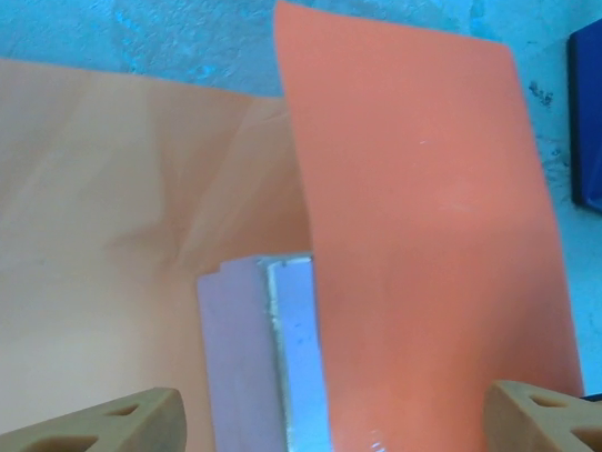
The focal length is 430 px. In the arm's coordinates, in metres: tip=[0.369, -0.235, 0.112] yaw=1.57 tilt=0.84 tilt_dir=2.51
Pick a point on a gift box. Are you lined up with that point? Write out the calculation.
Gift box: pixel (254, 370)
Going straight down, the gripper lands at: (274, 388)
Error right in the picture ≈ 0.000 m
Error up in the picture ≈ 0.003 m
Picture right, in the arm's axes = (cos(yaw), sin(yaw)) = (cos(1.57), sin(1.57)) = (0.001, 1.000)
Picture up, in the arm's axes = (-sin(yaw), cos(yaw)) = (-1.000, 0.001)
Move = error right × picture right + error up × picture up = 0.000 × (0.001, 1.000) + 0.003 × (-1.000, 0.001) = (-0.003, 0.000) m
New position = tip + move = (0.369, -0.235) + (-0.003, 0.000) = (0.366, -0.235) m
Distance to move = √((-0.003)² + 0.000²) = 0.003 m
Lined up (within 0.02 m)? 0.003 < 0.02, so yes
